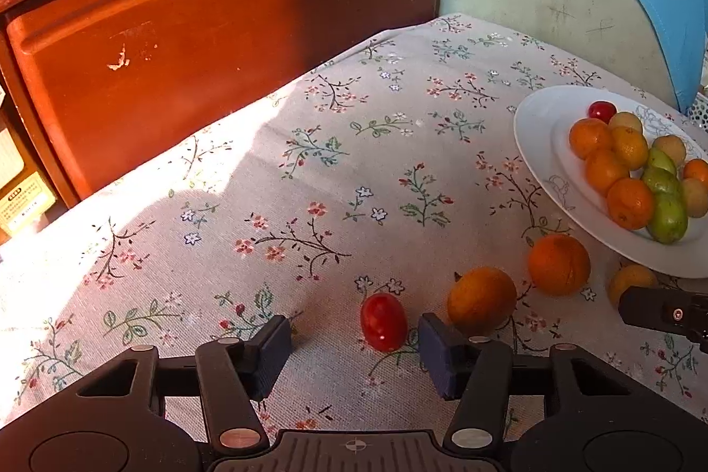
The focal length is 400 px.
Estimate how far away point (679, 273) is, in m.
0.17
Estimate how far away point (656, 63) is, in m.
0.30
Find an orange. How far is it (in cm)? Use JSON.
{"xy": [558, 259], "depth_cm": 17.2}
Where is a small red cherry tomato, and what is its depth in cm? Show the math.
Location: (384, 329)
Edge pixels: (378, 292), (388, 351)
Span in pixels = sqrt((388 - 378)**2 + (351 - 292)**2) = 60 px
Real span ~ 2.6 cm
Distance = focal length * real span / span in pixels = 400 * 2.6 / 60 = 17.3 cm
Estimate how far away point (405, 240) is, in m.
0.21
